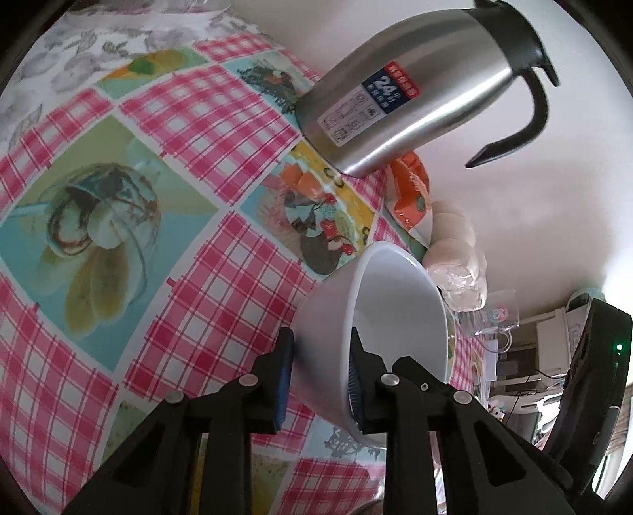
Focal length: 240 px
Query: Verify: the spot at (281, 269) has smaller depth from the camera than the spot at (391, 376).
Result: no
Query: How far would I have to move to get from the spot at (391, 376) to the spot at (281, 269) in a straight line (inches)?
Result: 4.2in
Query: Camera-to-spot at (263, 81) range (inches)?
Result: 7.8in
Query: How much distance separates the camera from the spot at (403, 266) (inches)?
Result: 5.7in
